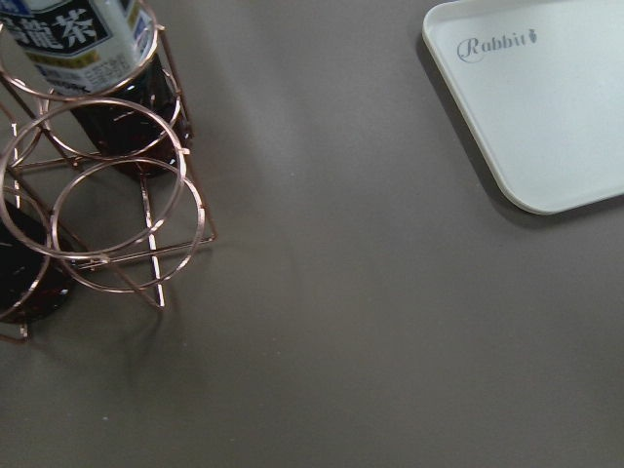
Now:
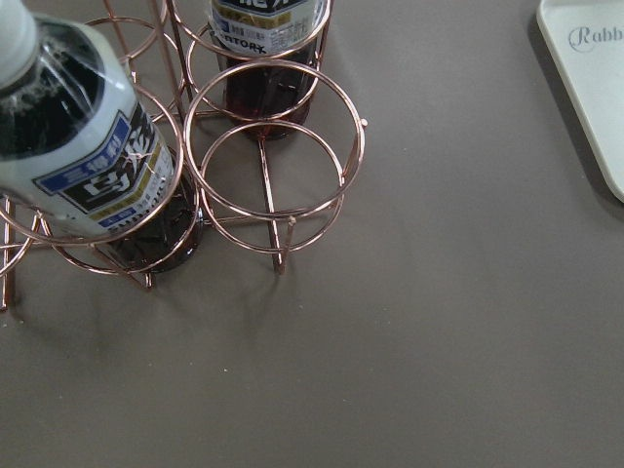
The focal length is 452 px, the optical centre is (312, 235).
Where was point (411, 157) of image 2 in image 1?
[299, 181]
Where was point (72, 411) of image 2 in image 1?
out of view
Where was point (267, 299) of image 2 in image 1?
[149, 340]
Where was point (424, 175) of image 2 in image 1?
[313, 197]
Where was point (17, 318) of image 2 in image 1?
out of view
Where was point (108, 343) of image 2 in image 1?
out of view
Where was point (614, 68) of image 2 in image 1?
[505, 75]
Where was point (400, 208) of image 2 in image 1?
[288, 233]
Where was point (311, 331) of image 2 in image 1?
[195, 368]
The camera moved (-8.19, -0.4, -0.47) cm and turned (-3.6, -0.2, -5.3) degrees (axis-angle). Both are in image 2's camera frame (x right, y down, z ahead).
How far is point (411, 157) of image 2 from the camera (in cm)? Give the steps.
In image 1: (299, 181)
Lens distortion: small
Without the rotation = (299, 181) rotated by (3.6, 0.2, 5.3) degrees = (307, 151)
Parallax in x = 307 − 411 = -104 px
Pixels from centre = 307 − 312 = -5 px
Depth = (focal length × move right − pixels from centre × move ahead) / parallax = (452 × (-8.19) − (-5) × (-0.47)) / (-104) = (-3701.88 − 2.35) / (-104) = -3704.23 / (-104) = 35.6 cm
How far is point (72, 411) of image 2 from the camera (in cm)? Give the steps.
In image 1: out of view, so can't triangulate
Depth ≈ 27.6 cm
